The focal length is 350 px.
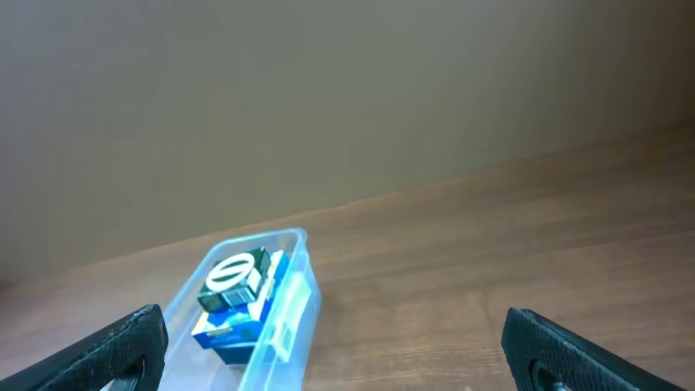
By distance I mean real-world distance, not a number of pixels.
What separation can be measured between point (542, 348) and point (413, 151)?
0.556 metres

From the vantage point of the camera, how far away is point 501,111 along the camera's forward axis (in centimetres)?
57.9

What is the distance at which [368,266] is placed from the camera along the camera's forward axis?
48.6cm

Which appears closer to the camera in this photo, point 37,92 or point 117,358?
point 117,358

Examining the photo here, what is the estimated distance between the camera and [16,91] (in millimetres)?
593

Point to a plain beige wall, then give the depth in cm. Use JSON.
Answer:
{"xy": [325, 98], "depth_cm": 57.8}

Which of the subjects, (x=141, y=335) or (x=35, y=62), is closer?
(x=141, y=335)

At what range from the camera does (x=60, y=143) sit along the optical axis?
636 millimetres

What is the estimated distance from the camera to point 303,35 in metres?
0.533

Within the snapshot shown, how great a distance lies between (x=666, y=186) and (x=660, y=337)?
258 millimetres

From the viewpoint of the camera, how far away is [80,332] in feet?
1.789

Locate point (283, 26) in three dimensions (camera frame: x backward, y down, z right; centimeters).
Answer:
(-52.8, -25.2, -9.1)

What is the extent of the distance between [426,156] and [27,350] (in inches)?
28.18

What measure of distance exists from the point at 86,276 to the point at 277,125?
0.523 meters

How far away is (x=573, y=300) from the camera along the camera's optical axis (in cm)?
34.6

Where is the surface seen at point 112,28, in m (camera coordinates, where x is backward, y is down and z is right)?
(-0.539, -0.256, -0.358)

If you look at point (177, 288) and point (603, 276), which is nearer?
point (603, 276)

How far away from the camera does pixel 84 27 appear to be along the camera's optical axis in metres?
0.540
